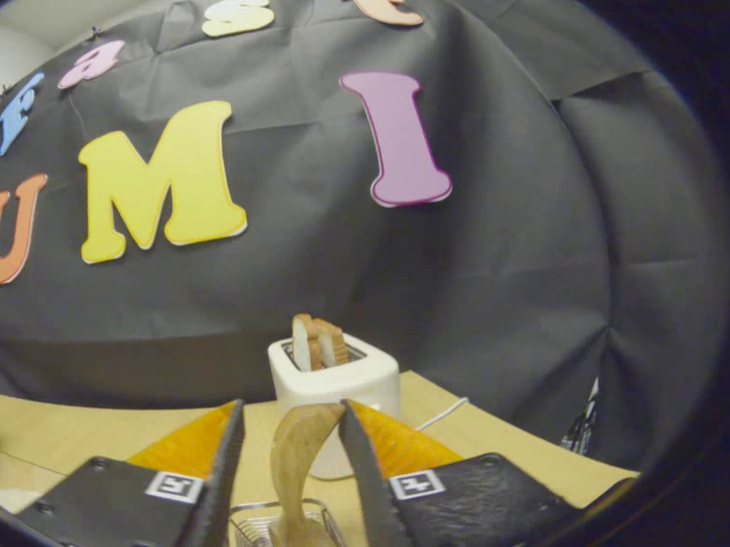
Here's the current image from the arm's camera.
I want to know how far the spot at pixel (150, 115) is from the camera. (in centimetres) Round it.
42 centimetres.
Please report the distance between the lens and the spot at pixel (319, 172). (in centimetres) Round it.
47 centimetres.
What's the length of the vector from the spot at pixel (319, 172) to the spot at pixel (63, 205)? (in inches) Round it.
21 inches.
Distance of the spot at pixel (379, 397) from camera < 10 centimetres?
No.
